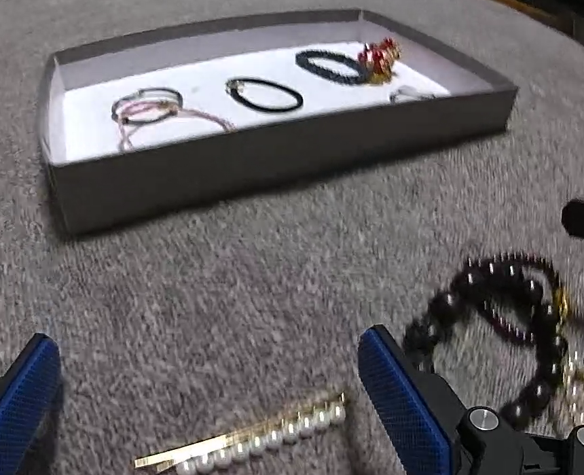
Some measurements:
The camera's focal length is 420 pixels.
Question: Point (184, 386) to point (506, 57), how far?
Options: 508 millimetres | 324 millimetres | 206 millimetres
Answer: 508 millimetres

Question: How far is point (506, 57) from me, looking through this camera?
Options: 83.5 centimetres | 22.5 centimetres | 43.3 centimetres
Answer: 43.3 centimetres

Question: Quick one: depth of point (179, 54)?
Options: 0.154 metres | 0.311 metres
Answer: 0.311 metres

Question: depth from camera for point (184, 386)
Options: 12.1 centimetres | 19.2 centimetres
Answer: 12.1 centimetres

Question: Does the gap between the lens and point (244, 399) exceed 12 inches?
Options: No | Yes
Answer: No

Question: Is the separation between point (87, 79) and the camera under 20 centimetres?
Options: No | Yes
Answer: No

